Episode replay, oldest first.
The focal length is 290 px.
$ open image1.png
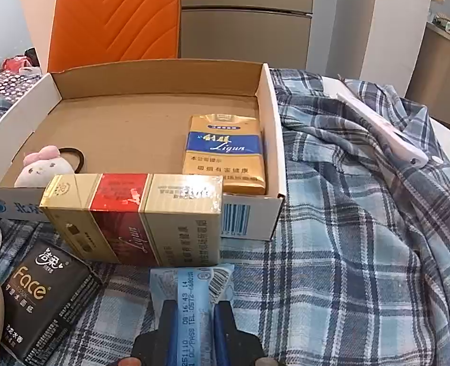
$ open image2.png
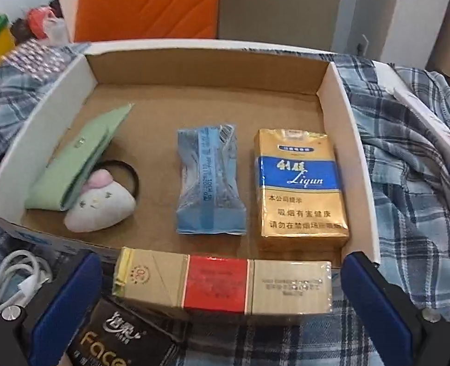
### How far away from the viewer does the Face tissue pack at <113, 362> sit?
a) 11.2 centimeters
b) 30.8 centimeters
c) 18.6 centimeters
a

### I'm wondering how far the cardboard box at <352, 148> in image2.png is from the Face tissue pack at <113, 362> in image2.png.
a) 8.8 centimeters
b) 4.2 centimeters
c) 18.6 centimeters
c

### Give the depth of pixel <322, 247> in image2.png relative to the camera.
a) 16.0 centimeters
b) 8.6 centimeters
a

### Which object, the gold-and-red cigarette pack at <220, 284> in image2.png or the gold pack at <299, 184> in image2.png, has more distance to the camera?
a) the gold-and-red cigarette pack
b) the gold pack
b

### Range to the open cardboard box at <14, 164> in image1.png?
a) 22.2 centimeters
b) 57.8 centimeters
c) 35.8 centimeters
a

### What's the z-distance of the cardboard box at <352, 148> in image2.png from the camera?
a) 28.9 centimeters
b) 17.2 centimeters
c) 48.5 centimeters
b

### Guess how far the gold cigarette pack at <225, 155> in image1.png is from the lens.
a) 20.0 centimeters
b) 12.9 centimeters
a

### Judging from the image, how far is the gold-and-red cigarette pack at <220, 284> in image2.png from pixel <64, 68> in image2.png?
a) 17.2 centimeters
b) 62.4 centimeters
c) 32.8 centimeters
c

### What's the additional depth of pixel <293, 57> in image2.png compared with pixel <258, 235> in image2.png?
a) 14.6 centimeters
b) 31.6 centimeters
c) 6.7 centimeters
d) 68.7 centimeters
c

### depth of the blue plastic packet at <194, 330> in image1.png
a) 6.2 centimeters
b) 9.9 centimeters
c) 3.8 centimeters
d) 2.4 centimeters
b

